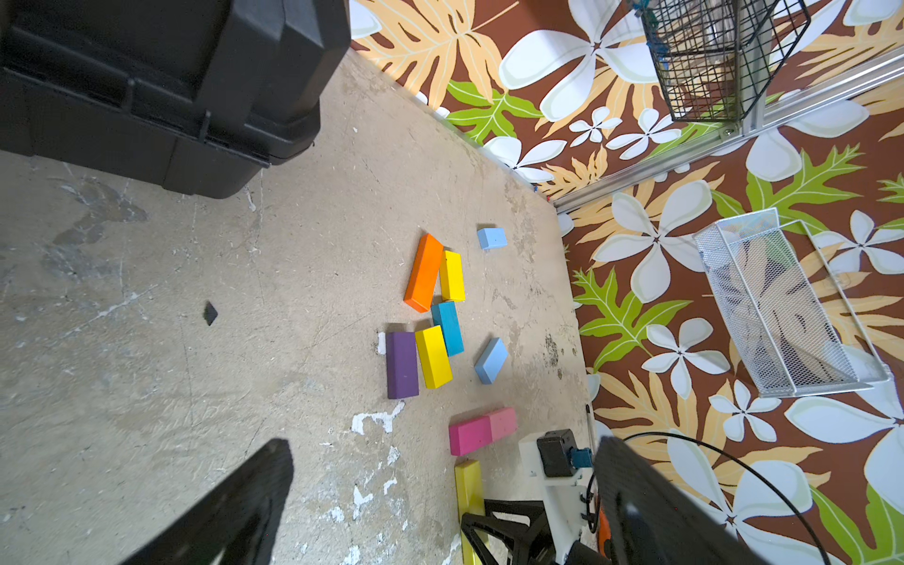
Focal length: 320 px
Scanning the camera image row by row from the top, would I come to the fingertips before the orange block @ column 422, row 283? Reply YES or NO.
NO.
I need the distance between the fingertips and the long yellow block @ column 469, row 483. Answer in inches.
11.7
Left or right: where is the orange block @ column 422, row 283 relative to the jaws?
left
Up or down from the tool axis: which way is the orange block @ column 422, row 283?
down
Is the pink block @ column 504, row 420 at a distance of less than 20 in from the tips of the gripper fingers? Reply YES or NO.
YES.
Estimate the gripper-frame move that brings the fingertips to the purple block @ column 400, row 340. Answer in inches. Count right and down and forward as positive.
-1.9, 4.3, 7.7
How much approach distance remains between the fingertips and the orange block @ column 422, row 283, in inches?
10.2
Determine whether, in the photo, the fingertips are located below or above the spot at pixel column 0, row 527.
Above.
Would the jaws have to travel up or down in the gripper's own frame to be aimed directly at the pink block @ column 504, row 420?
down
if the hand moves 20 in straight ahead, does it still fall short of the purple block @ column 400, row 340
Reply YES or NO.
NO.
